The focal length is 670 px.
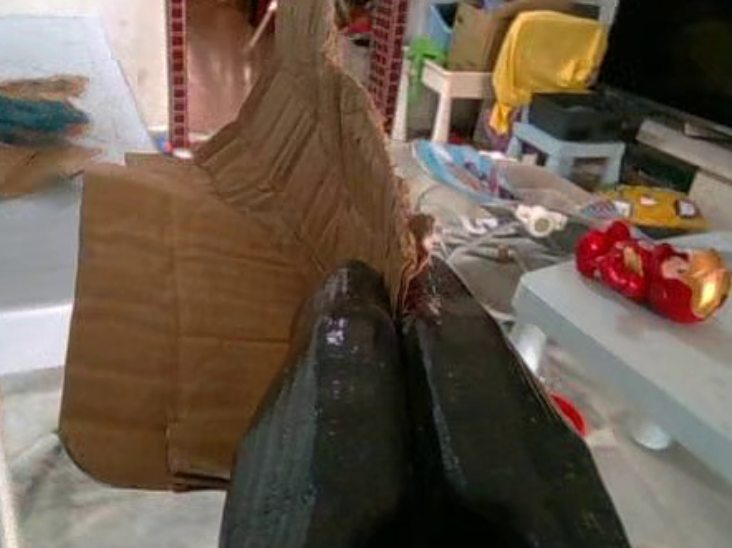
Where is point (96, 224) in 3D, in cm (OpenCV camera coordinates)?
(-5.8, -1.1, 14.2)

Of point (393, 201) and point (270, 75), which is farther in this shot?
point (270, 75)

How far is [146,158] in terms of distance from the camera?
0.16 meters

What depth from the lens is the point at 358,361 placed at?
0.07 meters

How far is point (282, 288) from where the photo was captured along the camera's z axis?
13.5 cm

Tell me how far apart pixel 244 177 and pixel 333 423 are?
0.10 metres

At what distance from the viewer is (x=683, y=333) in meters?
0.88

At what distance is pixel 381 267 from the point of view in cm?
10.5

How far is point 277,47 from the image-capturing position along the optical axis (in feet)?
0.50

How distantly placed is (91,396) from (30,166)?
383 millimetres

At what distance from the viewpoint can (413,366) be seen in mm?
72

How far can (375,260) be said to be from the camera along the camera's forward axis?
112 mm

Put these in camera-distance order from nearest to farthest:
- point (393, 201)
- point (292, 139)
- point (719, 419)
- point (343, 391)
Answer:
point (343, 391)
point (393, 201)
point (292, 139)
point (719, 419)

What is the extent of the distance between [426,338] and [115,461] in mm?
74

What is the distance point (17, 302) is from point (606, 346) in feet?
2.25

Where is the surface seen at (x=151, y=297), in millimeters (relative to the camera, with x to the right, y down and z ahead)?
(-42, 5, 131)

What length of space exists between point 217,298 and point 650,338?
819 mm

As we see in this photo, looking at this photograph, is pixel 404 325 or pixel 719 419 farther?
pixel 719 419

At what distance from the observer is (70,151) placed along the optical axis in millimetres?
465

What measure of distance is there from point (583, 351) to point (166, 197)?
789 millimetres

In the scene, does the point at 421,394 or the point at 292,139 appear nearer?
the point at 421,394

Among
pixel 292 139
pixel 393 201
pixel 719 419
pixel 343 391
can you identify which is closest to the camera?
pixel 343 391

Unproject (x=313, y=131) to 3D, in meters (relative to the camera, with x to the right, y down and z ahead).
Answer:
(-0.011, -0.030, 0.141)
